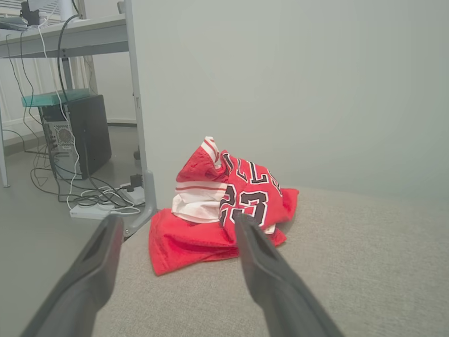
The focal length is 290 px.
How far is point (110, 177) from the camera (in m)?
1.81
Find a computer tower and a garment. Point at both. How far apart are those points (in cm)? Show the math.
Computer tower: at (85, 125), depth ~ 170.1 cm
Garment: at (227, 187), depth ~ 38.7 cm
Gap in the image plane ~ 73.6 cm
Depth gap = 170.1 - 38.7 = 131.4 cm
Total distance = sqrt(gap in the image plane**2 + depth gap**2) = sqrt(73.6**2 + 131.4**2) = 150.6 cm
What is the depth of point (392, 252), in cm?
32.7
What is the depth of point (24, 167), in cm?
204.5
